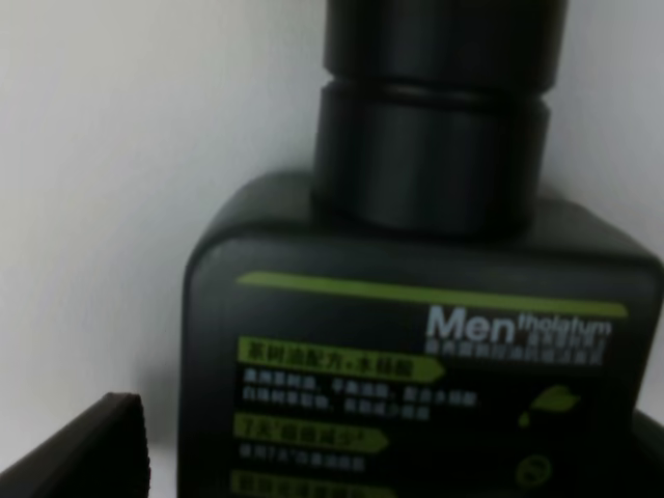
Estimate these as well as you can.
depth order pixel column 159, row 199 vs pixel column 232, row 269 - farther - pixel column 159, row 199
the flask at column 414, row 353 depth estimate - 0.078m
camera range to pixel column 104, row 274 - 0.104m
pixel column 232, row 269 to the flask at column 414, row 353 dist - 0.025m
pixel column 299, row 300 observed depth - 0.077m
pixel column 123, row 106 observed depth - 0.096m
